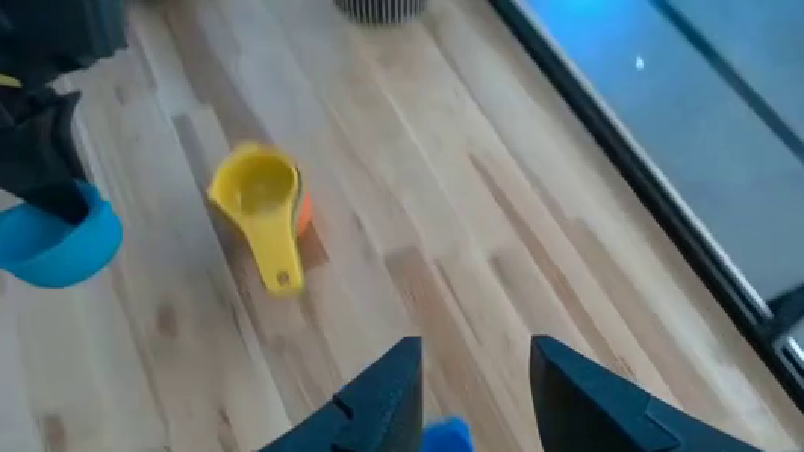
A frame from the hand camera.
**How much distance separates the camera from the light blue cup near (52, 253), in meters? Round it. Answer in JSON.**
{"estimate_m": 0.27}

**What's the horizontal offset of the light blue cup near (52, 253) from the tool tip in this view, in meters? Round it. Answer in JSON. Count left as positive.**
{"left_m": 0.22}

